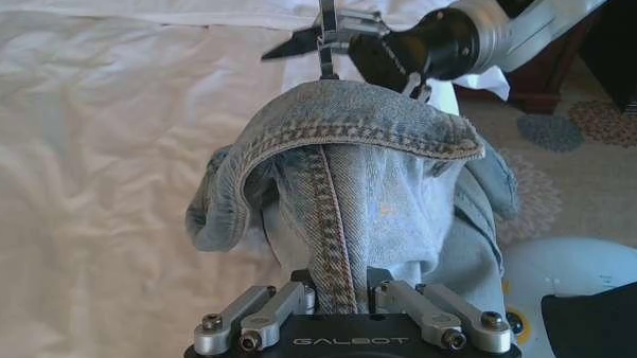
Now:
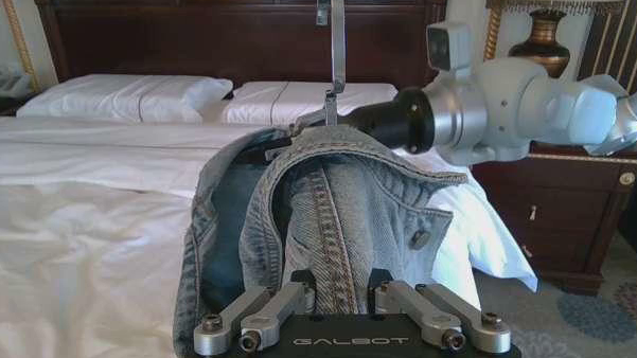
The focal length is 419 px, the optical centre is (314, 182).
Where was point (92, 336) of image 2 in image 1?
[92, 153]
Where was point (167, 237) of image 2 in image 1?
[144, 61]
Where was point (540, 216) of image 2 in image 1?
hidden
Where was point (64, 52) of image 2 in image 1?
out of view
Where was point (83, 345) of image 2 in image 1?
[86, 161]
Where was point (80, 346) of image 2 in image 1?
[83, 162]
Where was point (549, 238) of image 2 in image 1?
hidden
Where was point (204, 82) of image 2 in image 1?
out of view
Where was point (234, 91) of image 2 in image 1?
out of view
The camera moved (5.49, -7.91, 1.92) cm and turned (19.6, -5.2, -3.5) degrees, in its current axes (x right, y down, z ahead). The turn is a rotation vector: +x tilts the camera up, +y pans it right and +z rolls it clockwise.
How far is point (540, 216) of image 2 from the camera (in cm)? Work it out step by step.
Match in image 1: hidden, so can't triangulate
Depth ≈ 151.6 cm
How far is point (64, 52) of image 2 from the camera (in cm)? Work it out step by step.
Match in image 1: out of view, so can't triangulate
Depth ≈ 210.4 cm
